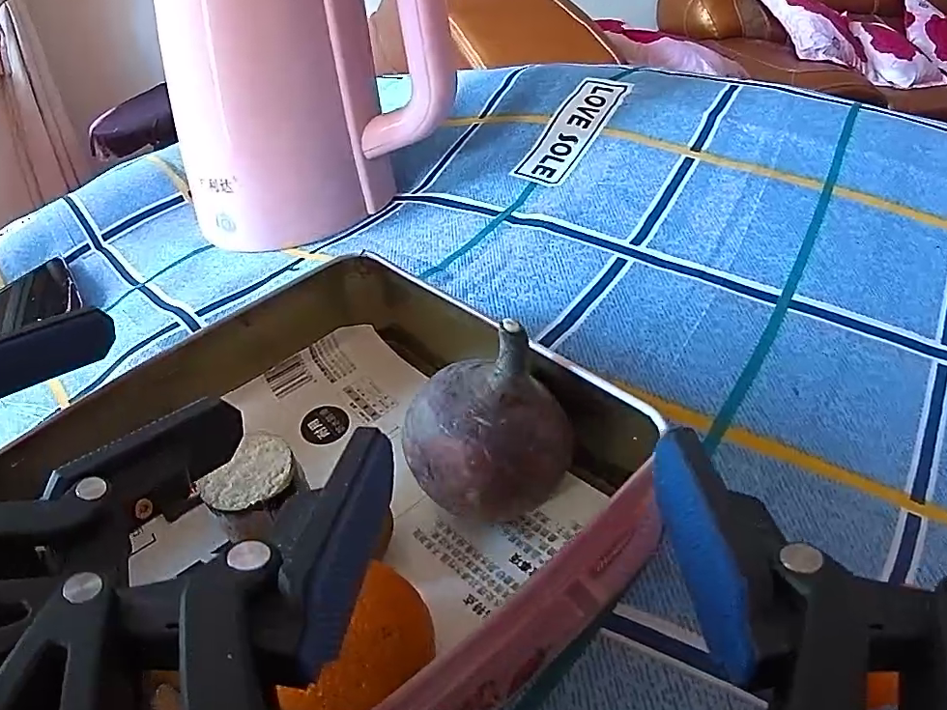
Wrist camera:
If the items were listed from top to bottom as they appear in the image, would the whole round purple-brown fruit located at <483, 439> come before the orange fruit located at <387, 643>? yes
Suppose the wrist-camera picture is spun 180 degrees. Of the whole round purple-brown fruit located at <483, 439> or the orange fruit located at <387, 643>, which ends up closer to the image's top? the orange fruit
